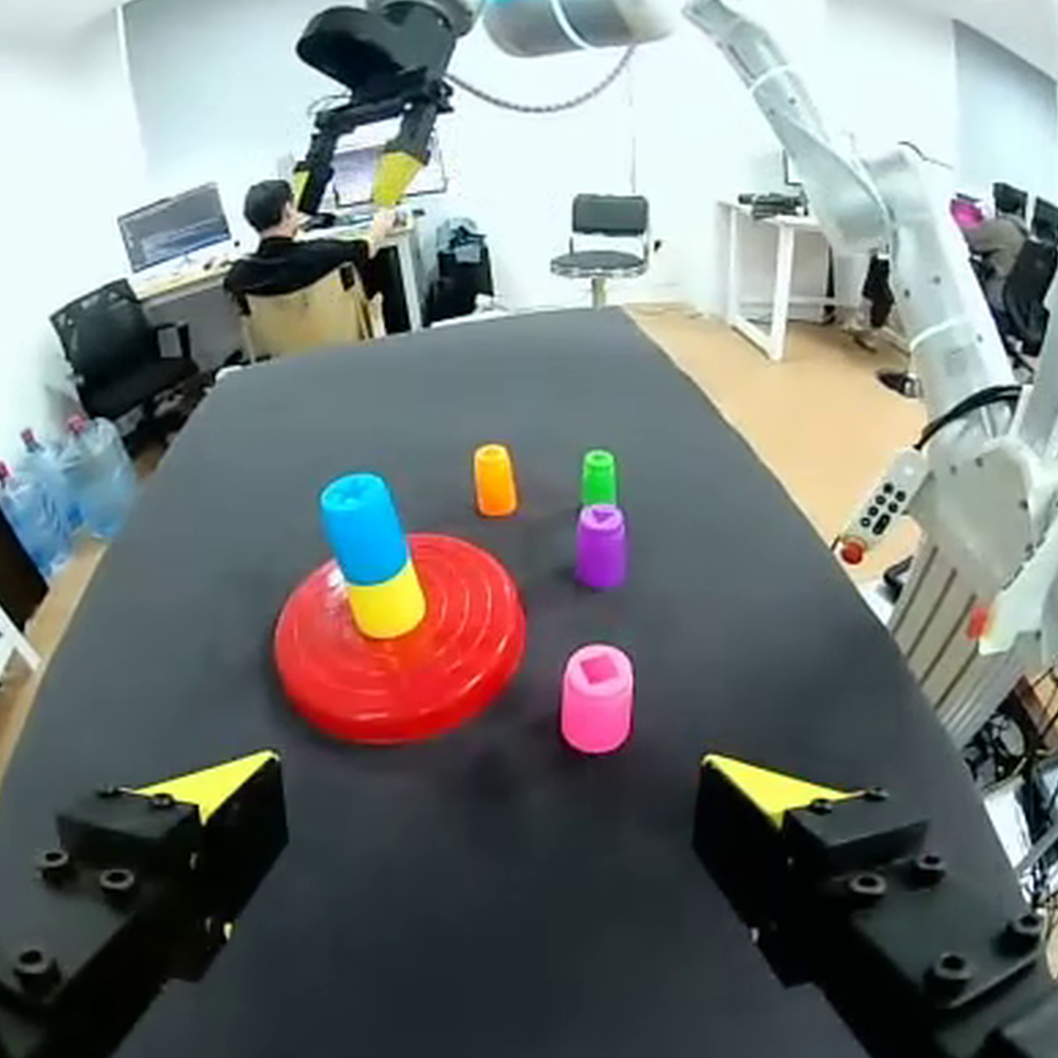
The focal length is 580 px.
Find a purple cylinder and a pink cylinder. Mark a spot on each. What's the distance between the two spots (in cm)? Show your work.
Purple cylinder: pixel (603, 554), depth: about 39.3 cm
Pink cylinder: pixel (598, 677), depth: about 30.1 cm
Gap across the image: about 6.9 cm
Depth gap = 39.3 - 30.1 = 9.2 cm
Straight-line distance = sqrt(gap across the image^2 + depth gap^2) = sqrt(6.9^2 + 9.2^2) = 11.5 cm
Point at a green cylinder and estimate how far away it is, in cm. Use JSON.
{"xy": [598, 462], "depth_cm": 43.9}
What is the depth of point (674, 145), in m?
2.714
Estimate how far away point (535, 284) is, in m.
3.244
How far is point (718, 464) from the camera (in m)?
0.520
